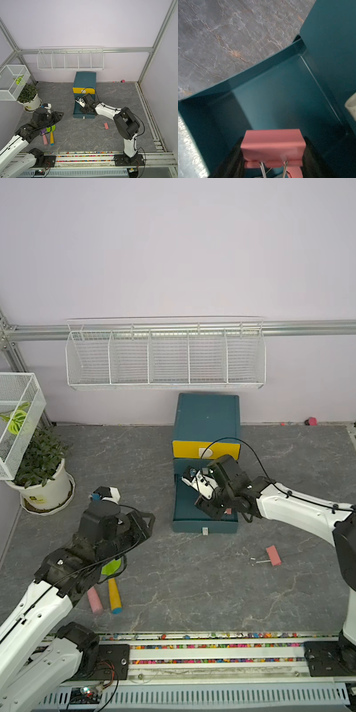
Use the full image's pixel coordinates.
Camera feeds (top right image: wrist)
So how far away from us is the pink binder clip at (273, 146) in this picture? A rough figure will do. That's 71 millimetres.
